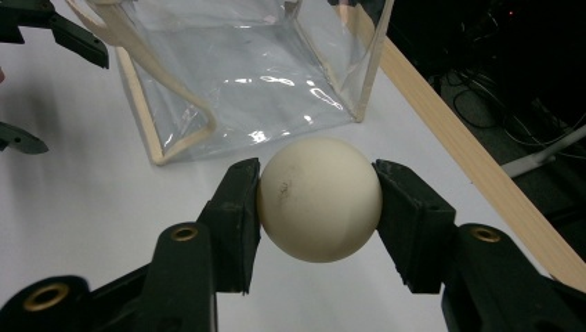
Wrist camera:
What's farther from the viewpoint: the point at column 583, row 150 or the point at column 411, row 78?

The point at column 583, row 150

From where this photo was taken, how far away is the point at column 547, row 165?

Roughly 4.4 ft

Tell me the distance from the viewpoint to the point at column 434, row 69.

Roughly 4.9 ft

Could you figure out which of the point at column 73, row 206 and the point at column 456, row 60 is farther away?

The point at column 456, row 60

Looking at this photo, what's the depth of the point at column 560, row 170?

Roughly 4.4 ft

